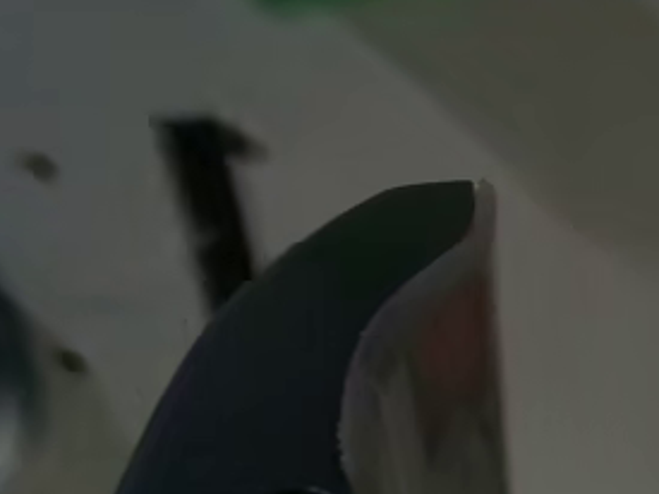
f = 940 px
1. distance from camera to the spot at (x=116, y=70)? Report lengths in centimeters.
Depth: 27.6 cm.
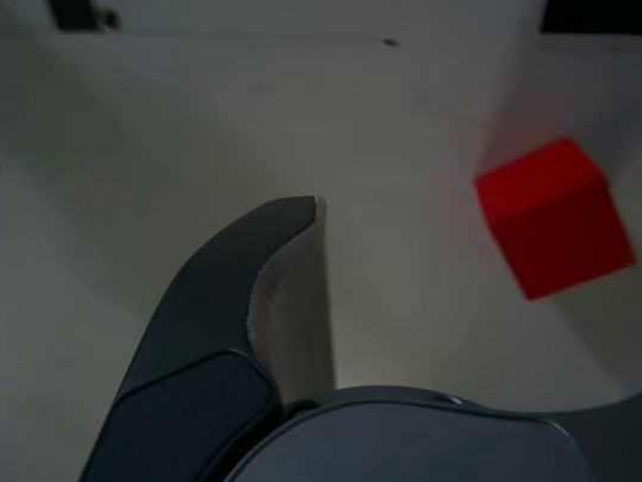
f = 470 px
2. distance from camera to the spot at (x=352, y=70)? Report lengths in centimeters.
Depth: 18.5 cm.
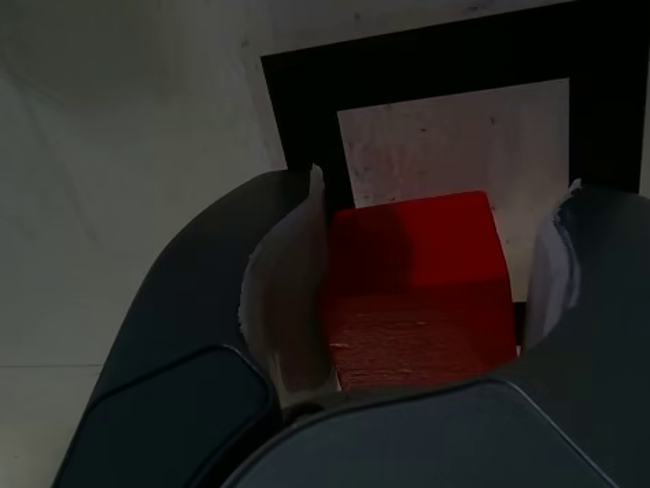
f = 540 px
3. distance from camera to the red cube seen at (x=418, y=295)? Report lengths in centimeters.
Depth: 11.1 cm.
